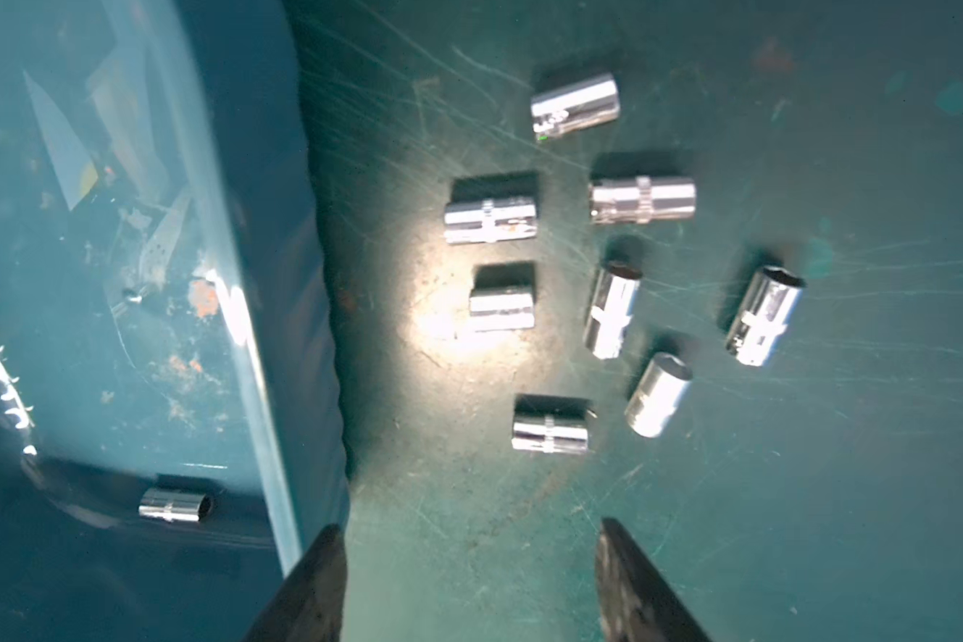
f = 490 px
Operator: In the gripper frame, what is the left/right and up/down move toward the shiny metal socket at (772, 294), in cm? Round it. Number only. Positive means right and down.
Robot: (9, -3)
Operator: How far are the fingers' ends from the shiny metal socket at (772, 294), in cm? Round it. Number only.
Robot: 11
